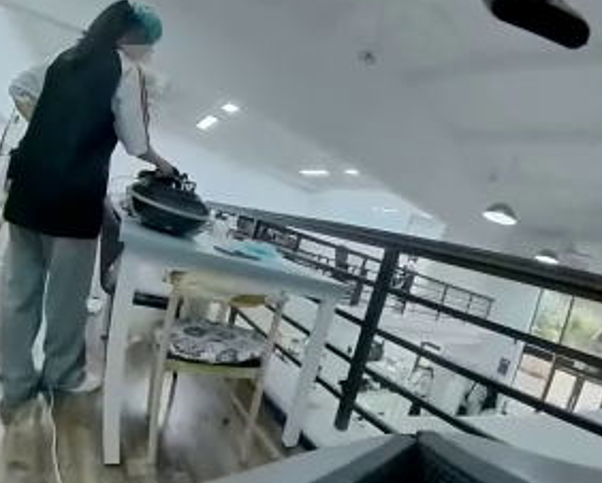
Point (x=457, y=99) has a depth from the camera of 4.2 meters.
The distance from the camera to point (x=319, y=43) is 3.8 meters.
The distance between the camera and point (x=393, y=182) comes out to 5.0 meters.
Of point (x=541, y=58) and point (x=464, y=148), the lower depth value goes to point (x=541, y=58).
